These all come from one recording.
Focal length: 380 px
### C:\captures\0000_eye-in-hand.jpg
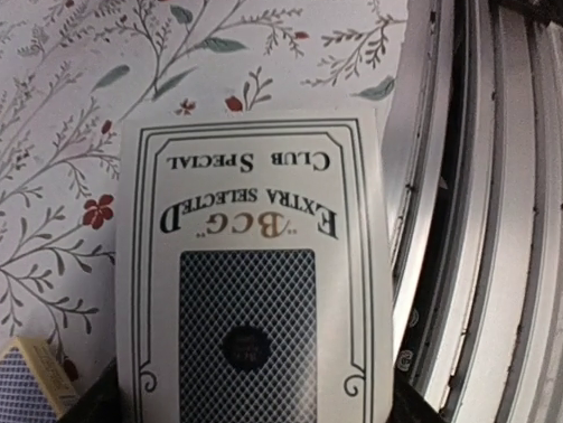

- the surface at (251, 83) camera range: 7.6 inches
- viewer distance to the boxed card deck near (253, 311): 3.0 inches
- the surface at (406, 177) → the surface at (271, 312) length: 4.8 inches
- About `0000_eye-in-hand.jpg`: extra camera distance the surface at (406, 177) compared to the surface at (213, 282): 3.9 inches
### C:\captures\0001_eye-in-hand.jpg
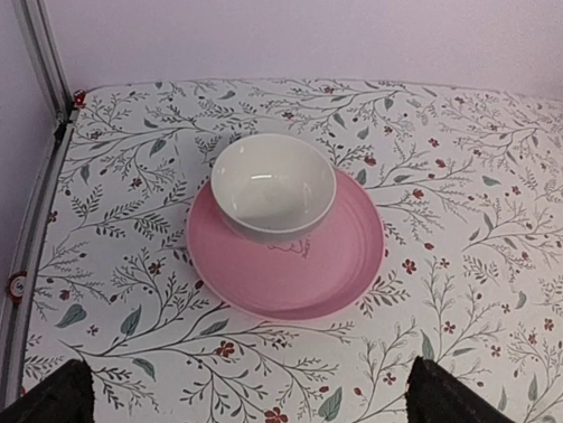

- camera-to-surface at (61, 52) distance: 17.5 inches
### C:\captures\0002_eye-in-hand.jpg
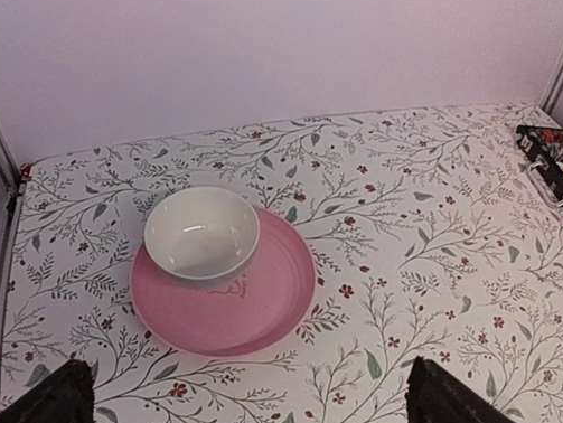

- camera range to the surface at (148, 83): 19.5 inches
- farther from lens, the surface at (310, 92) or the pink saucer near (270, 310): the surface at (310, 92)
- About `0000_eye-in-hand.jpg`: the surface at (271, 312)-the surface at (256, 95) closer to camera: the surface at (271, 312)
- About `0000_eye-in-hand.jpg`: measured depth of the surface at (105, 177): 7.0 inches
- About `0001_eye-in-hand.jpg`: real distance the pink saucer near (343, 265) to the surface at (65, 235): 11.6 inches
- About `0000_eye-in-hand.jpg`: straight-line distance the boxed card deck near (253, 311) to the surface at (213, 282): 0.4 inches
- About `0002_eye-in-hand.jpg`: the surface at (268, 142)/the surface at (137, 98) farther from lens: the surface at (268, 142)
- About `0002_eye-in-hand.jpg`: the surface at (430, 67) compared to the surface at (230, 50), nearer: the surface at (230, 50)
